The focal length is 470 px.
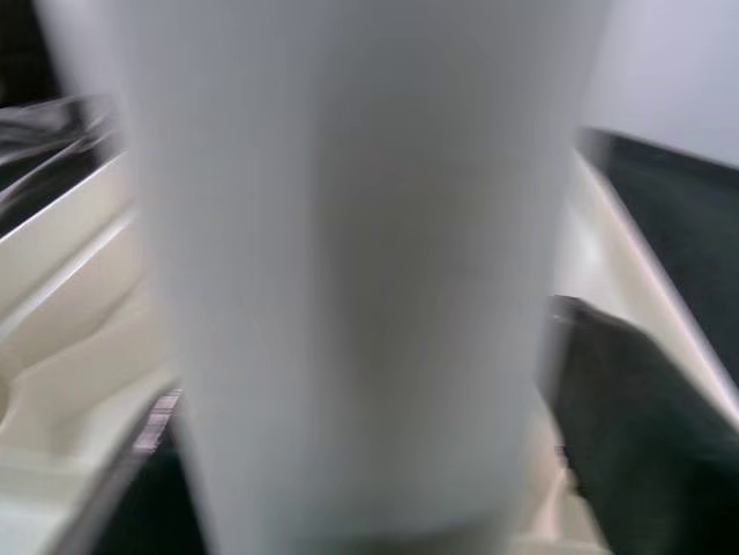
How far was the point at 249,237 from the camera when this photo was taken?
0.05 meters

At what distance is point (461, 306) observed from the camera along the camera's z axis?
0.05 m

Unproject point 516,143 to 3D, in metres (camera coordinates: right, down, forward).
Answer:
(0.017, -0.015, 0.056)

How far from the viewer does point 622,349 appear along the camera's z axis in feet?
0.21

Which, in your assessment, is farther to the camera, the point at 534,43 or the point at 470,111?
the point at 534,43

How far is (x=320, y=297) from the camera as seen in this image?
0.05 m

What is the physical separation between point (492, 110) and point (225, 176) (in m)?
0.03

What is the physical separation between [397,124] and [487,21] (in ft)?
0.04

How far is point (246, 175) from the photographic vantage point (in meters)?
0.05

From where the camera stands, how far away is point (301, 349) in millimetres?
50

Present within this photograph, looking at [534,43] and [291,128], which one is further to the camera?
[534,43]

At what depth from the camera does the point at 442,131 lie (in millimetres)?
42

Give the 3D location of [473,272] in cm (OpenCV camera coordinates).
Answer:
(1.0, 0.0, 4.7)

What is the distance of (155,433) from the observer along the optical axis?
6.2 centimetres

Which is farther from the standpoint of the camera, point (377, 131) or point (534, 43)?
point (534, 43)

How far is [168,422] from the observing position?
6.3 cm

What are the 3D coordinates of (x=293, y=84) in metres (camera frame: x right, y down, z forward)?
(-0.007, -0.016, 0.041)
